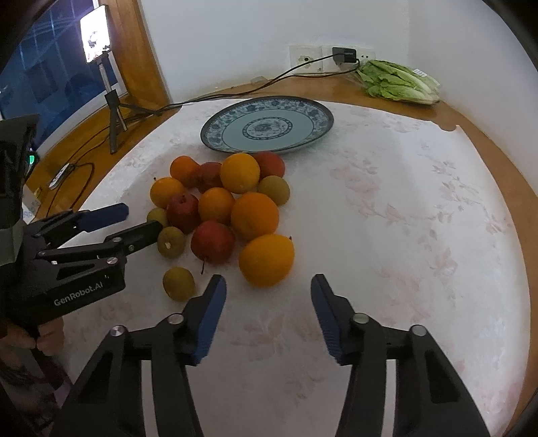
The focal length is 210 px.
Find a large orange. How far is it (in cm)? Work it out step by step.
Location: (255, 214)
Edge pixels: (231, 222), (277, 207)
Apparent size = √((277 - 231)² + (222 - 207)²) = 48 px
True size ≈ 3.4 cm
Depth = focal length × true size / apparent size = 210 × 3.4 / 48 = 14.9 cm
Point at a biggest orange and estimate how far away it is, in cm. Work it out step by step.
Location: (266, 260)
Edge pixels: (244, 275), (292, 243)
Apparent size = √((292 - 244)² + (275 - 243)²) = 58 px
True size ≈ 3.7 cm
Depth = focal length × true size / apparent size = 210 × 3.7 / 58 = 13.4 cm
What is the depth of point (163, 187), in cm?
17.0
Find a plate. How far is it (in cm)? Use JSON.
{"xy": [279, 123], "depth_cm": 26.0}
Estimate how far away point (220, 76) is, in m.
0.42
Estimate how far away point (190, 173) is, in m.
0.19
